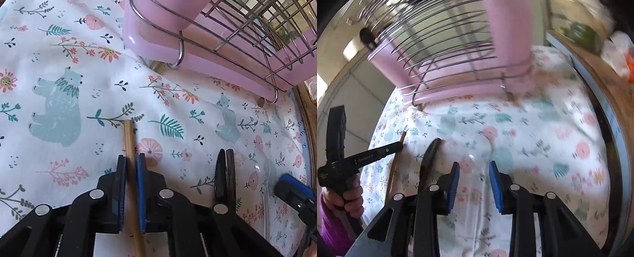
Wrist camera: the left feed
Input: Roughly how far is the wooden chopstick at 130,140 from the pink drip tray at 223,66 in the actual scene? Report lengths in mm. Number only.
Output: 116
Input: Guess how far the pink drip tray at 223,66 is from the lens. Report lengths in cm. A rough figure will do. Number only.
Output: 16
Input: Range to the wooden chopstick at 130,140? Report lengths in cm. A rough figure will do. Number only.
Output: 13
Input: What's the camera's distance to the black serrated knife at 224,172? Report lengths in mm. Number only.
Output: 159
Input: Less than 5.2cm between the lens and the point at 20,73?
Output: No
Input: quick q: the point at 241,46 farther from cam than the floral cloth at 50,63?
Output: Yes
